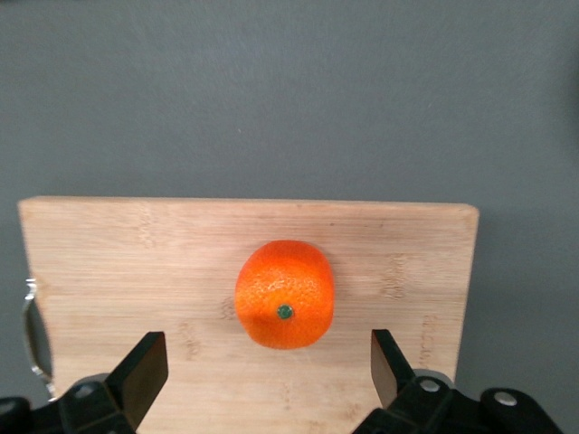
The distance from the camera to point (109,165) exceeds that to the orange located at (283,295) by 1.8 inches.
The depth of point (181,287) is 10.4 inches.
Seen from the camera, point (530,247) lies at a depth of 10.5 inches.
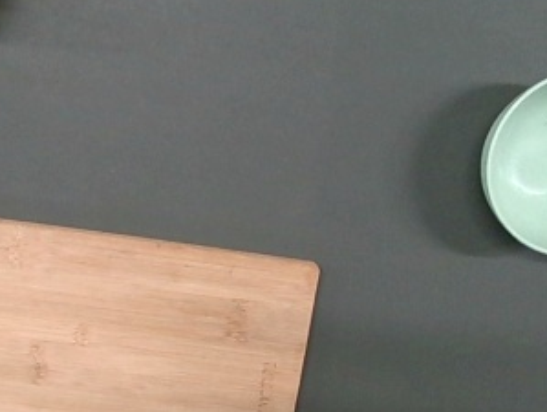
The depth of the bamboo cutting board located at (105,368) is 21.9 inches.
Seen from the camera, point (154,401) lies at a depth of 22.2 inches.
